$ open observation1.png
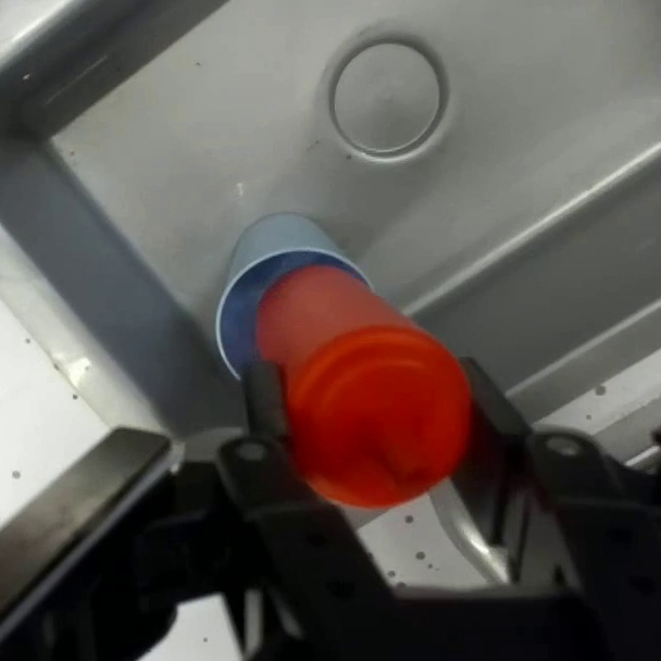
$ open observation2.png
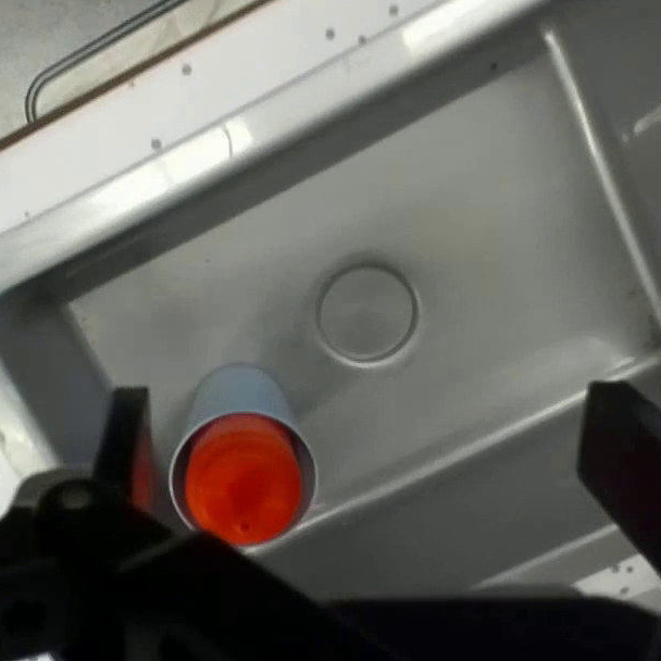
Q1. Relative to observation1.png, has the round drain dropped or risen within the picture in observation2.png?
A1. Dropped.

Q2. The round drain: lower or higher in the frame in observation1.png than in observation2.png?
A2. Higher.

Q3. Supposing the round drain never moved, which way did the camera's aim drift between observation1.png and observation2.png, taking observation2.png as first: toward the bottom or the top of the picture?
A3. The bottom.

